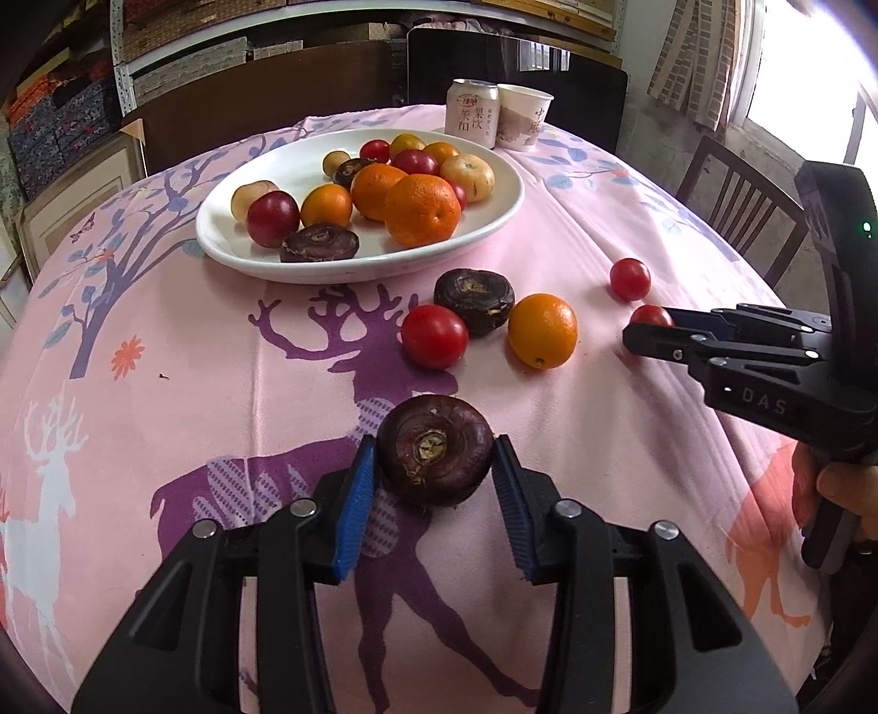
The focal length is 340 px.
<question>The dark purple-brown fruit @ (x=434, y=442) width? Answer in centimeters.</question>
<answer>around 4.0 centimeters</answer>
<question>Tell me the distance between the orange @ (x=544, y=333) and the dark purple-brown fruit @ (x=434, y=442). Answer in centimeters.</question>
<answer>around 7.4 centimeters</answer>
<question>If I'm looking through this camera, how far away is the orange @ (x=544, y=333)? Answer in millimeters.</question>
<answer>around 149 millimeters</answer>
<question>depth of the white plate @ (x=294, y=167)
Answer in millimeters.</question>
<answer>around 275 millimeters</answer>
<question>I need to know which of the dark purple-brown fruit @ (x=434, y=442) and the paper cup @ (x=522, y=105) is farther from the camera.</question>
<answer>the paper cup</answer>
